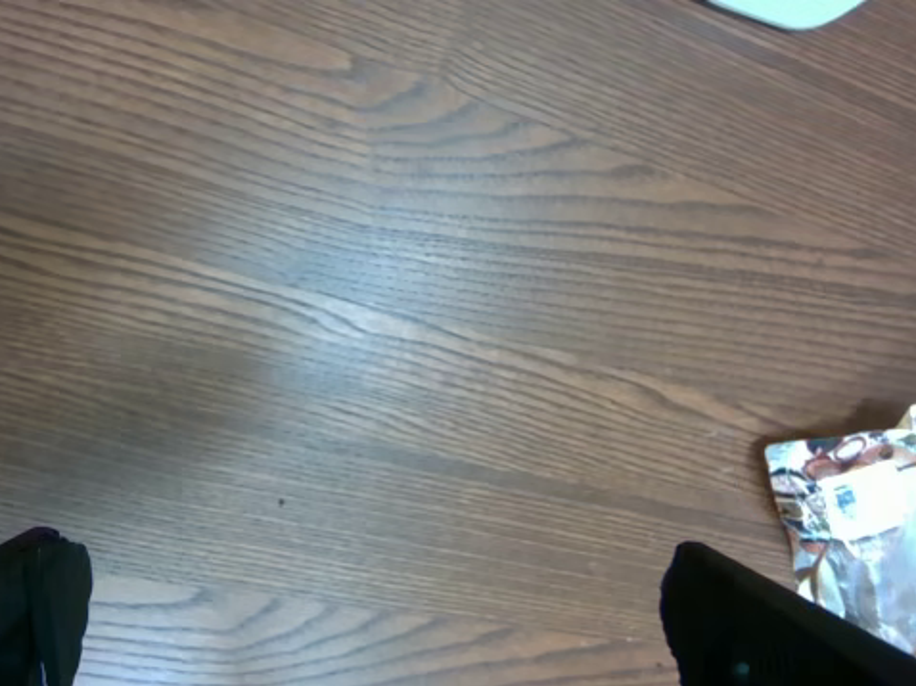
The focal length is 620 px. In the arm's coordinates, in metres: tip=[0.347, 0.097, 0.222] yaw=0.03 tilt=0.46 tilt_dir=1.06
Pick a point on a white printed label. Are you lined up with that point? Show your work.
White printed label: pixel (867, 501)
Spot straight below the gripper: (257, 381)
Offset right in the picture ≈ 0.365 m
Offset up in the picture ≈ -0.078 m
Picture right, in the arm's axes = (cos(yaw), sin(yaw)) = (cos(0.03), sin(0.03)) = (1.000, 0.030)
Picture up, in the arm's axes = (-sin(yaw), cos(yaw)) = (-0.030, 1.000)
Move = offset right × picture right + offset up × picture up = 0.365 × (1.000, 0.030) + (-0.078) × (-0.030, 1.000) = (0.367, -0.067) m
Goal = tip + move = (0.347, 0.097) + (0.367, -0.067) = (0.714, 0.030) m
Distance to move = √(0.367² + (-0.067)²) = 0.373 m
Lined up (within 0.02 m)? 0.373 ≥ 0.02, so no
